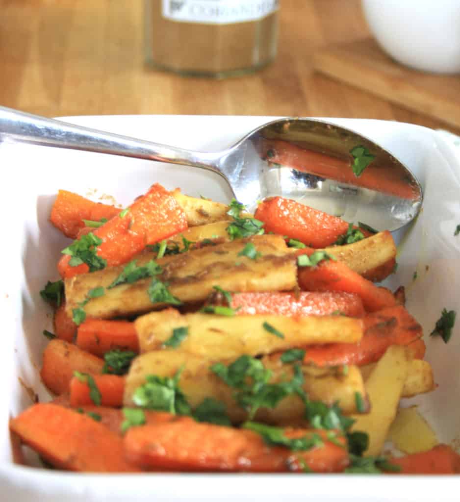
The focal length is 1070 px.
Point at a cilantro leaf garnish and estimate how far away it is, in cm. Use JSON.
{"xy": [257, 384], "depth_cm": 32.3}
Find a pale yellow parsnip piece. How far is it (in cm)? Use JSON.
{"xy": [243, 333], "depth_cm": 33.9}
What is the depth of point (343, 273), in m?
0.39
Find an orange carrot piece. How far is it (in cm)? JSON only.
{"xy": [225, 449], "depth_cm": 30.1}
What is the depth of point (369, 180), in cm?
45.3
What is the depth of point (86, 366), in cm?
36.5
